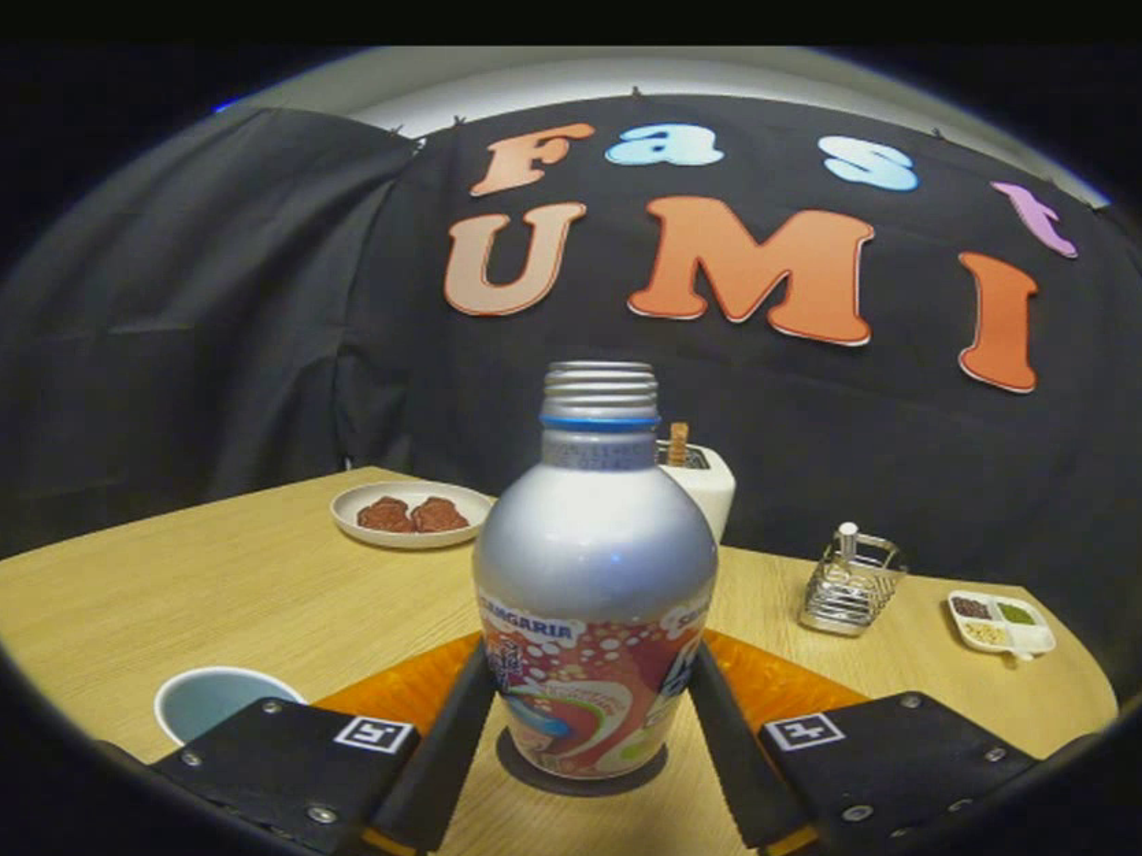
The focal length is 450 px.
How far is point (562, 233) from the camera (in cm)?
67.4
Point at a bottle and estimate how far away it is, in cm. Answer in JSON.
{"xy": [596, 589], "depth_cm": 9.5}
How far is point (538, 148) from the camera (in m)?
0.636
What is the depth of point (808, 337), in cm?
57.1
